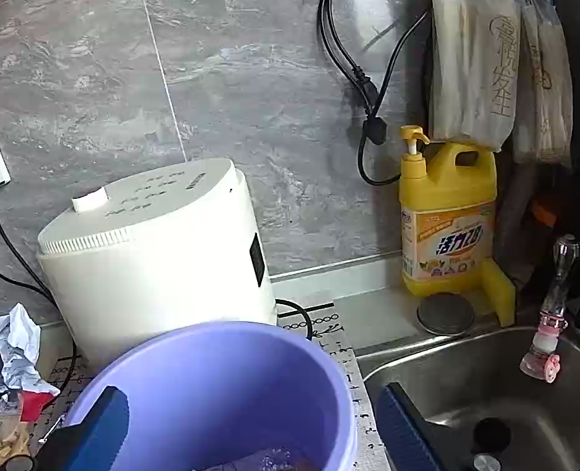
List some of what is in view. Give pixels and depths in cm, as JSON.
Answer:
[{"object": "basin", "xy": [225, 394], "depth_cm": 30.3}, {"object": "steel sink", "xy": [501, 407], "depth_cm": 47.2}, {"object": "yellow detergent bottle", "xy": [448, 219], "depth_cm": 47.4}]

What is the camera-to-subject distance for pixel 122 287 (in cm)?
28.2

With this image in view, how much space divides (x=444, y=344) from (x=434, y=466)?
427 millimetres

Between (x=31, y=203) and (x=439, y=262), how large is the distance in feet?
1.92

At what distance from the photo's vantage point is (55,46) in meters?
0.39

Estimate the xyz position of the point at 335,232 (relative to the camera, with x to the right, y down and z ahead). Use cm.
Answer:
(6.5, -0.4, 55.3)

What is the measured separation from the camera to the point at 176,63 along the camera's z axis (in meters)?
0.43

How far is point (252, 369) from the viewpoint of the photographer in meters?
0.29

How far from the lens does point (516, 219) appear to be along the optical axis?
1.716 ft

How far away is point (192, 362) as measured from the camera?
291 mm

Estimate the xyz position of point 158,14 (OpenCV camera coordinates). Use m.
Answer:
(-0.152, -0.280, 0.403)

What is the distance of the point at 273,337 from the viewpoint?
0.27 metres

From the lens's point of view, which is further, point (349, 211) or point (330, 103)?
point (349, 211)

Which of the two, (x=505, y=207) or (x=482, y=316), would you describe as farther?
(x=505, y=207)

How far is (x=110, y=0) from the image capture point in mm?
382

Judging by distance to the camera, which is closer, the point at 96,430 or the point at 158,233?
the point at 96,430

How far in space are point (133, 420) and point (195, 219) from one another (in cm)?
16.9

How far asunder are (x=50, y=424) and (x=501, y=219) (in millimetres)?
711
